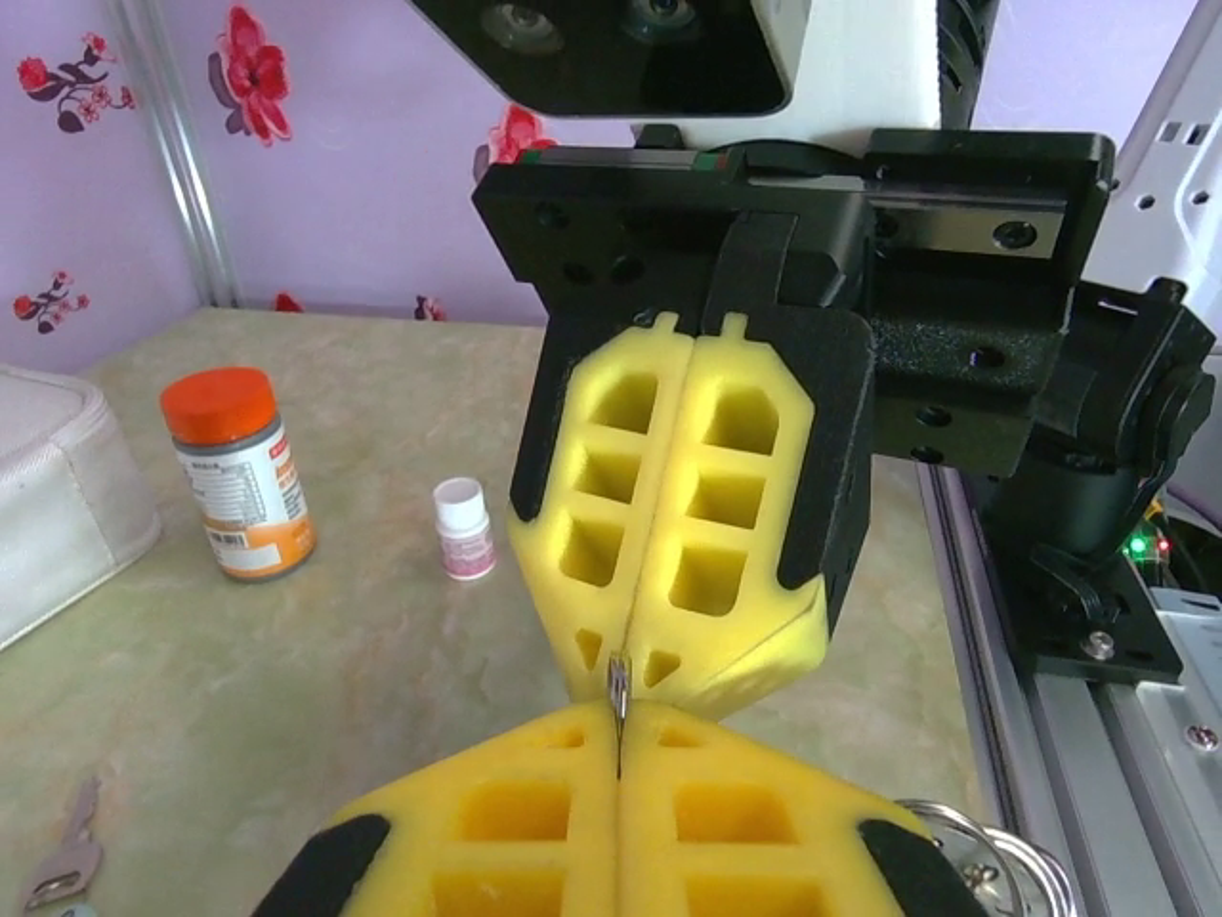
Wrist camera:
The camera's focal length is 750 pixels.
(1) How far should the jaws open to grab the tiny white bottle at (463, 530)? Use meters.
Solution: approximately 0.027 meters
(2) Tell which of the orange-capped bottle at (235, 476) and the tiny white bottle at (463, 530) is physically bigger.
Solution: the orange-capped bottle
